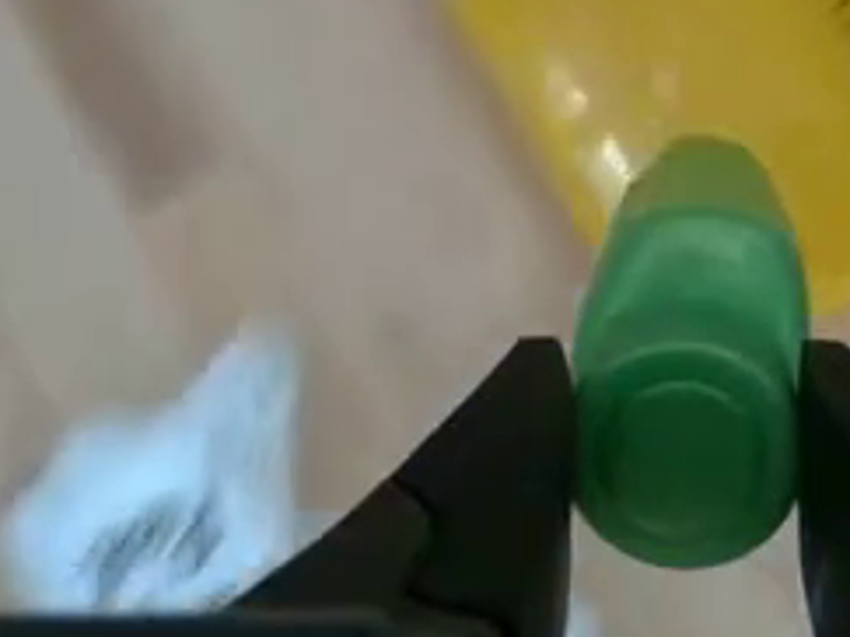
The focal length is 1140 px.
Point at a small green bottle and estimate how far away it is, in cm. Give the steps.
Location: (687, 372)
Edges: (575, 346), (802, 359)
Apparent size = √((802 - 575)² + (359 - 346)²) = 227 px
Physical size ≈ 2.1 cm
Depth = focal length · physical size / apparent size = 1140 · 2.1 / 227 = 10.5 cm
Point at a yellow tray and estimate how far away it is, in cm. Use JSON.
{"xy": [757, 15], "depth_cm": 34.3}
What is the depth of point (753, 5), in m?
0.344
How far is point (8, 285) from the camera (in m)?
0.325
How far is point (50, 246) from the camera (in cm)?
32.7
